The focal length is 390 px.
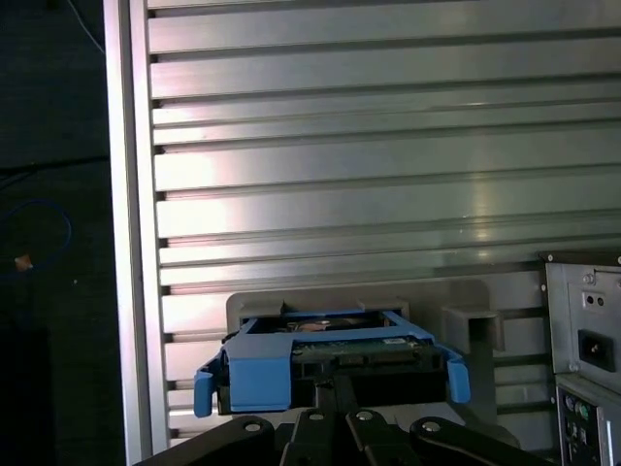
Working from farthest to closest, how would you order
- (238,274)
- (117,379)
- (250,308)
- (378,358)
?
(117,379), (238,274), (250,308), (378,358)

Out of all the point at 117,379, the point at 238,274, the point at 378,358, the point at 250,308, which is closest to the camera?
the point at 378,358

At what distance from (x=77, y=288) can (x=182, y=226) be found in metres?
0.984

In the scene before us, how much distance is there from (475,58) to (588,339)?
0.246 meters

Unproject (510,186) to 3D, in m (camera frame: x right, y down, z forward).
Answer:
(0.172, -0.044, 0.328)

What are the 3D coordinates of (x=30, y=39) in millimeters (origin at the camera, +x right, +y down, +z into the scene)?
(-851, -602, 1153)

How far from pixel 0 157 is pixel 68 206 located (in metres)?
0.256

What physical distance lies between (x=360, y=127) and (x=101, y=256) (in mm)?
1031

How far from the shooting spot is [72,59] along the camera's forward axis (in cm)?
114.6

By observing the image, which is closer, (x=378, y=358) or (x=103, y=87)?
(x=378, y=358)

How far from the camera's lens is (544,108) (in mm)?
331

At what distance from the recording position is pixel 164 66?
0.327 m

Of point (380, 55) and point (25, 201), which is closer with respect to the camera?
point (380, 55)

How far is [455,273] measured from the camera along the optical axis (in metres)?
0.325

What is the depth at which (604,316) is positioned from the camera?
0.274 m

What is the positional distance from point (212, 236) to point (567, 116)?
323 mm

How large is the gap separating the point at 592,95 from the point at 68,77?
1.319m

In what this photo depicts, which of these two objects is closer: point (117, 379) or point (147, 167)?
point (147, 167)

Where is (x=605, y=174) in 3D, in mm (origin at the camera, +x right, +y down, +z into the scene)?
(257, -55, 330)

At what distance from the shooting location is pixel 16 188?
112.1 centimetres

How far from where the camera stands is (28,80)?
1145 mm

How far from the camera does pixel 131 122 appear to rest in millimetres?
327

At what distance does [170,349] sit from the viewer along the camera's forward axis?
0.319m
